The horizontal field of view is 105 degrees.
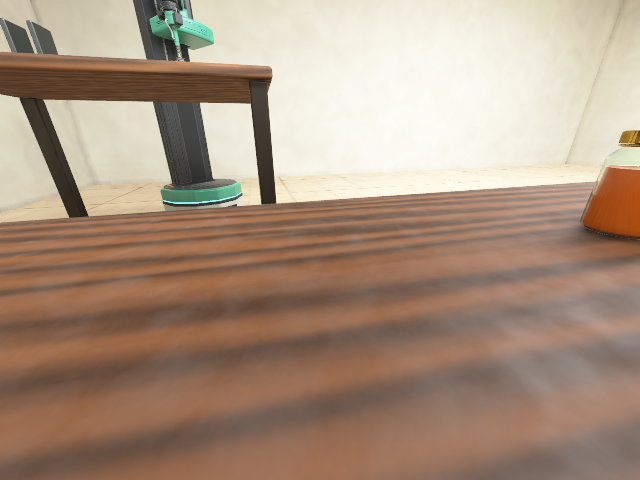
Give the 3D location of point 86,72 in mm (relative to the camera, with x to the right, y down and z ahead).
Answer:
(-679, -487, 711)

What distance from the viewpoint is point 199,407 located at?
123 mm

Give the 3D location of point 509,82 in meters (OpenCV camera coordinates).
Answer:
(3.310, -2.751, 4.272)

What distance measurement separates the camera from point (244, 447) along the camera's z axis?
107mm

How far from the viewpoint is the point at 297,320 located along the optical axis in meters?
0.182

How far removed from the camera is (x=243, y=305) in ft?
0.652

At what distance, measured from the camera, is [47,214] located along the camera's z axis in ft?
6.649

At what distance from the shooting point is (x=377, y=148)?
13.559ft

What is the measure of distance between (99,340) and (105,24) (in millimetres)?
4349

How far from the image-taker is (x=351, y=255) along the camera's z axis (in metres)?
0.282

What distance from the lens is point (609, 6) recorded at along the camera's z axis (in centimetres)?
420.5

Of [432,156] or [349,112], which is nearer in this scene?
[349,112]

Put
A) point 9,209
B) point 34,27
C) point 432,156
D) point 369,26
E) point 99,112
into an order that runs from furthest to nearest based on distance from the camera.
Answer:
point 432,156
point 369,26
point 99,112
point 9,209
point 34,27

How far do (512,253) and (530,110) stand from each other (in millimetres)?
6182

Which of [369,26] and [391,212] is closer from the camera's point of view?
[391,212]

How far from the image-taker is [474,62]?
3998mm

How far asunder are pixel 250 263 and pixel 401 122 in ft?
14.831

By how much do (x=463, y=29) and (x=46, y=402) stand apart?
215.35 inches

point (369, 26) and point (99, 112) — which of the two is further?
point (369, 26)

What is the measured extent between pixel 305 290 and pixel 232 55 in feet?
13.224

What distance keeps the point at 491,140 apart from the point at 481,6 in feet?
6.725

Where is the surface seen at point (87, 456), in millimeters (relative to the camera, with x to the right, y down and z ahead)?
(-99, 93, 105)

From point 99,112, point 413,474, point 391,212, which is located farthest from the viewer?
point 99,112
